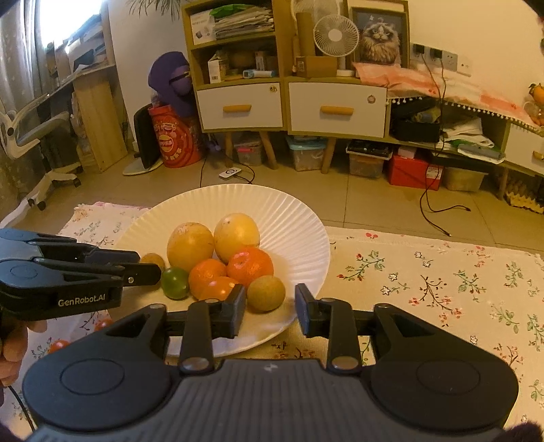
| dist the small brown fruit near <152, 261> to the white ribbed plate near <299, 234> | 5.4 in |
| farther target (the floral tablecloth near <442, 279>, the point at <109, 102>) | the point at <109, 102> |
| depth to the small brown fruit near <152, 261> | 8.1 in |
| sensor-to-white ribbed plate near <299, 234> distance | 9.3 in |
